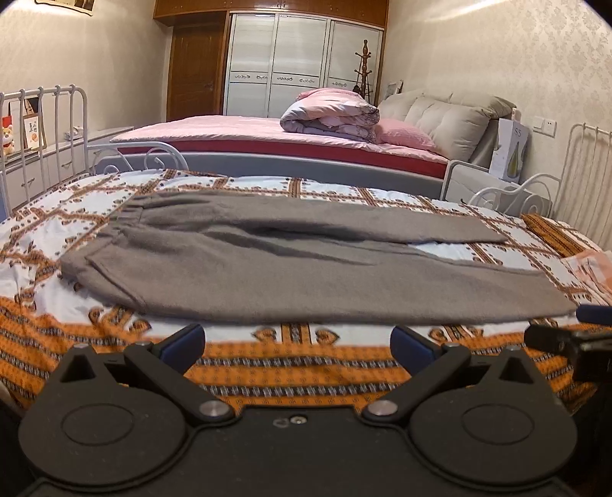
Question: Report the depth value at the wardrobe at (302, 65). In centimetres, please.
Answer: 332.8

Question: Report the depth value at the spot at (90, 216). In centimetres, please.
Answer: 49.8

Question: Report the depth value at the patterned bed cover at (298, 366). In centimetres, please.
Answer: 25.4

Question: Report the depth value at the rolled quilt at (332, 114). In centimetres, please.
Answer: 138.9

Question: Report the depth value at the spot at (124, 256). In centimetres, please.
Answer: 35.4

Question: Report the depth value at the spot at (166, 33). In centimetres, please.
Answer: 312.4

